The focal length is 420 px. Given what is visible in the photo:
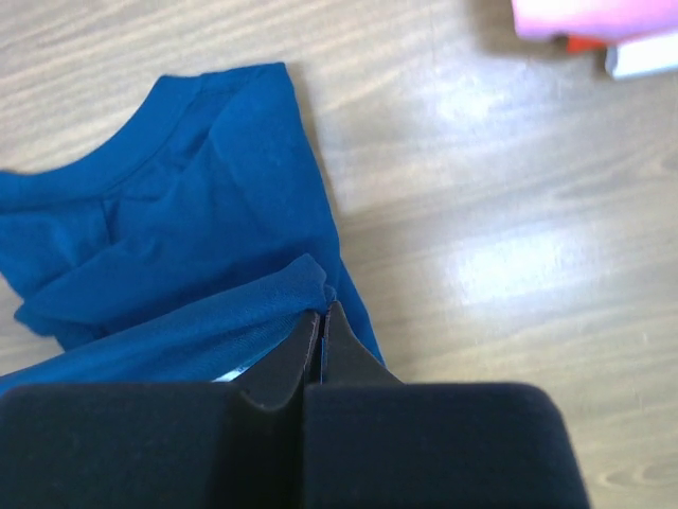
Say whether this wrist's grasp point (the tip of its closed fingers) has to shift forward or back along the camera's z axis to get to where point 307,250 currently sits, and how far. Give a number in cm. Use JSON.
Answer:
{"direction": "forward", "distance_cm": 11.0}

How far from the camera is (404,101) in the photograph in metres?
0.236

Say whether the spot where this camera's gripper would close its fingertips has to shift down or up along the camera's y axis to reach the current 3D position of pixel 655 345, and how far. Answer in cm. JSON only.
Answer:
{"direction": "down", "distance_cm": 3.7}

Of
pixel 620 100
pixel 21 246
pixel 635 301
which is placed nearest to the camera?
pixel 620 100

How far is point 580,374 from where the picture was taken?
273mm

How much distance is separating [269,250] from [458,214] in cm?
11.9

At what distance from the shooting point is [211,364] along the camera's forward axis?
16.0 cm

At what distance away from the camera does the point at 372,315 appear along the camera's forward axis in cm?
27.5

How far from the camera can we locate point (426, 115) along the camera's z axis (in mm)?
237

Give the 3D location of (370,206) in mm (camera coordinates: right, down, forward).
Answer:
(17, -31, 255)

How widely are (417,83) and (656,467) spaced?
0.306 meters

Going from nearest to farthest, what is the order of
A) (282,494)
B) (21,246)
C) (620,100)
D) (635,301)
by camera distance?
1. (282,494)
2. (620,100)
3. (635,301)
4. (21,246)

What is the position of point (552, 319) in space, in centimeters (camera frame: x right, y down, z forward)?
(13.5, 4.0, 26.4)

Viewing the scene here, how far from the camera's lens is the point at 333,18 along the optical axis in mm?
227

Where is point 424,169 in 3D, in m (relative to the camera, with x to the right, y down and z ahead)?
(0.049, -0.052, 0.246)

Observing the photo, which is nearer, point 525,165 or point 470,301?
point 525,165

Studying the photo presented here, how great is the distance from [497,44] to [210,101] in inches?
6.48

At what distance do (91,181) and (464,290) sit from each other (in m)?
0.249

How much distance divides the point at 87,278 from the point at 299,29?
0.691 feet

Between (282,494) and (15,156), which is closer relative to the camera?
(282,494)

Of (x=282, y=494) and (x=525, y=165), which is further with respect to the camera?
(x=525, y=165)

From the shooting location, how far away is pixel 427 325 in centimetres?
27.4

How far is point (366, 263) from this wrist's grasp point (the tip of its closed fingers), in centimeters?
12.0

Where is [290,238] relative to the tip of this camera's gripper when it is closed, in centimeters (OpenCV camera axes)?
(-2.6, -3.1, 11.0)

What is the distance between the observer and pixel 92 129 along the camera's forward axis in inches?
10.17

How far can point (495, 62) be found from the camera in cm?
22.5

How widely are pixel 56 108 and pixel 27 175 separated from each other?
0.164 ft
